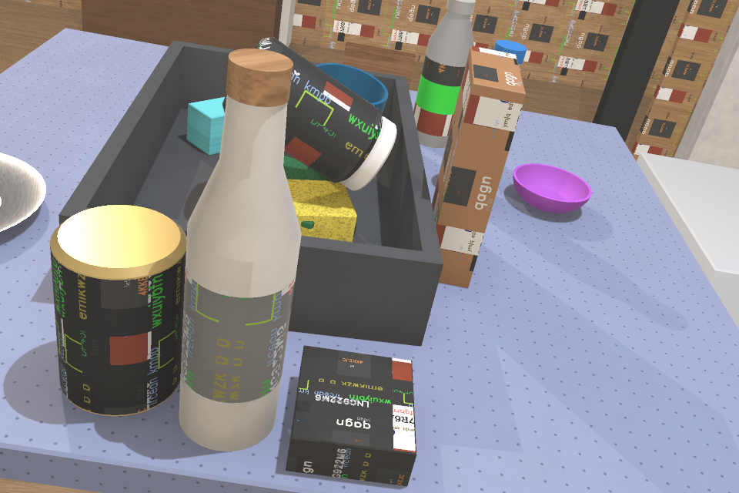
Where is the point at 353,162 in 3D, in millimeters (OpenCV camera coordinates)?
(-13, -68, 600)

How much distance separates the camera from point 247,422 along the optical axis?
1.416 ft

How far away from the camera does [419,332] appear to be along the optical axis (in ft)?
1.793

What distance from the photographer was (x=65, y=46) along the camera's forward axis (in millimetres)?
939

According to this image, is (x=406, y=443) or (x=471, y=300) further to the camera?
(x=471, y=300)

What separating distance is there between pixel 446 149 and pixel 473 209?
8.1 centimetres

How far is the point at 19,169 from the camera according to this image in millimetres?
642

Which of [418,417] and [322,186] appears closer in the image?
[418,417]

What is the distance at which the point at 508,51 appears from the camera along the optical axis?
0.685 metres

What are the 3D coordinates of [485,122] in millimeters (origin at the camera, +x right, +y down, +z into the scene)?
(87, -93, 551)

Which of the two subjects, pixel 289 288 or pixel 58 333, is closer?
pixel 289 288

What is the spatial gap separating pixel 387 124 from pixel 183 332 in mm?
278

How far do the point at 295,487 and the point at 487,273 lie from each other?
29.7cm

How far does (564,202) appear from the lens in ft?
2.444

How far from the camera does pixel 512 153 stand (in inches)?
35.15

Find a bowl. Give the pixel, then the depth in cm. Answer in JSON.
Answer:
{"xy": [550, 187], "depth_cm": 81.2}

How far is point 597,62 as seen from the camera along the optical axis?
3.584m

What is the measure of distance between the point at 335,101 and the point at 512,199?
0.278 m
